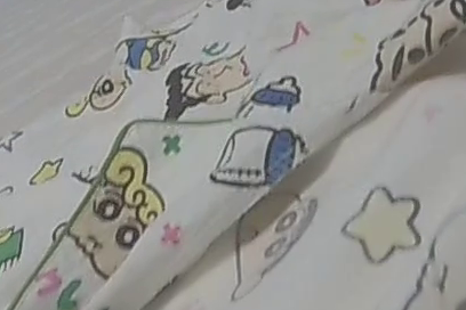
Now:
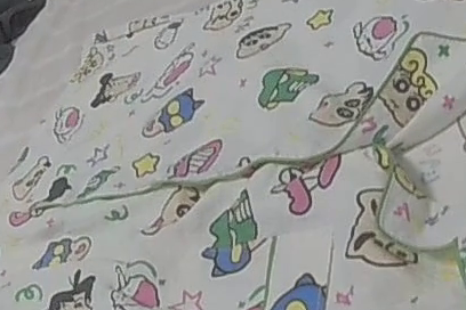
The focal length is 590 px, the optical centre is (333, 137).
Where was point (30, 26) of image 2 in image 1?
out of view
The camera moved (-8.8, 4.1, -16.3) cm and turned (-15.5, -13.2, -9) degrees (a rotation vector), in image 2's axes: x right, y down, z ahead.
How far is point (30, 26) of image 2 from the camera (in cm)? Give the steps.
Match in image 1: out of view, so can't triangulate
Depth ≈ 90.9 cm
